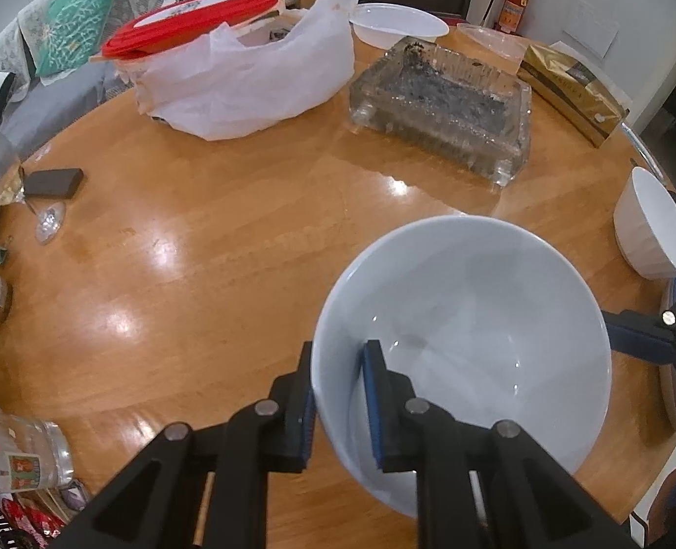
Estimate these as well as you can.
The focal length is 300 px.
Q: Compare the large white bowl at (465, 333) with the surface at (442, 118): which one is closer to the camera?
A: The large white bowl at (465, 333)
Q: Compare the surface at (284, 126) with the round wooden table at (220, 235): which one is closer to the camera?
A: The round wooden table at (220, 235)
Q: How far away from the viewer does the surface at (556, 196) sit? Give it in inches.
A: 8.6 inches
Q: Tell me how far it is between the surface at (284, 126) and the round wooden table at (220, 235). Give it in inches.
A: 4.6 inches
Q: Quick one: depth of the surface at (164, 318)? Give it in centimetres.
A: 17.5 centimetres
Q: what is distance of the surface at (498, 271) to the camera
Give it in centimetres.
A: 12.4 centimetres
